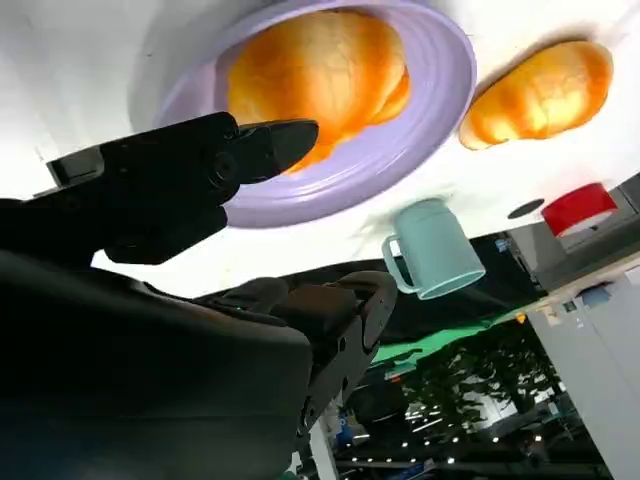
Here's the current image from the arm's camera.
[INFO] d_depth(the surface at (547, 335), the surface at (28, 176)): 2.25 m
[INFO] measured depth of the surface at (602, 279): 1.94 m
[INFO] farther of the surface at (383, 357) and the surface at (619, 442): The surface at (619, 442)
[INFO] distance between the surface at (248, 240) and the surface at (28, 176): 0.19 m
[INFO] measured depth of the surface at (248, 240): 0.39 m
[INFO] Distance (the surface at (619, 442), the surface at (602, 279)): 1.04 m
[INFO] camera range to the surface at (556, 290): 1.98 m
